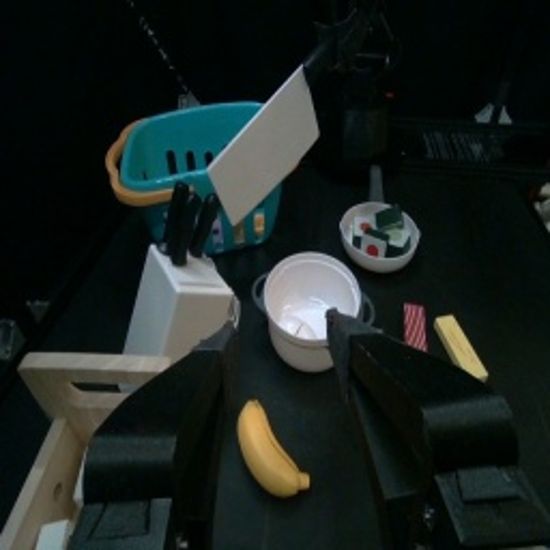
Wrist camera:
Input: Tell me the distance from the camera to the tabletop near (484, 261). Measure in cm. No need to be exact. Just the number.
Output: 49
Input: How far is pixel (319, 340) from where the picture was taken in cm? No need to be exact. Just the number.
Output: 36
Input: So how far away from us is pixel (291, 301) in this picture in cm? No need to be exact. Just the number.
Output: 43
Input: between pixel (458, 198) and the white bowl near (310, 304) which is further from camera
Output: pixel (458, 198)
Input: Is pixel (147, 514) nearer than 11 cm to the camera or not? Reply YES or NO.
Output: YES.
Input: Quick one: depth of pixel (37, 95) in cm? No need to be exact. Just the number.
Output: 44
